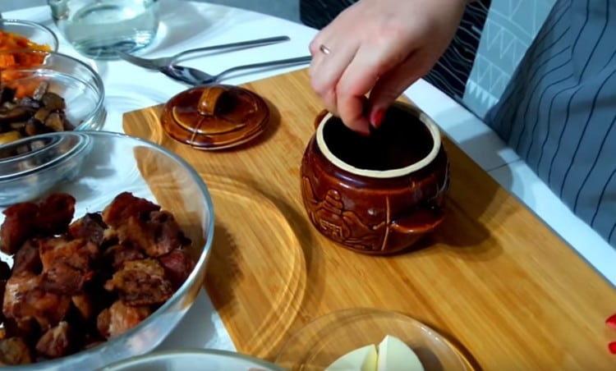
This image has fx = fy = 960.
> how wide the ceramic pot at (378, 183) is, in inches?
4.9 in
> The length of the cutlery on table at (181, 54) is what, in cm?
18.5 cm
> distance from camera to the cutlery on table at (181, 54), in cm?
107.0 cm
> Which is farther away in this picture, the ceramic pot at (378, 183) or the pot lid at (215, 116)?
the pot lid
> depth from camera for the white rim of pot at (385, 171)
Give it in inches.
29.8 in
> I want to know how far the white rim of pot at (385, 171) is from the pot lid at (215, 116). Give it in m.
0.245 m
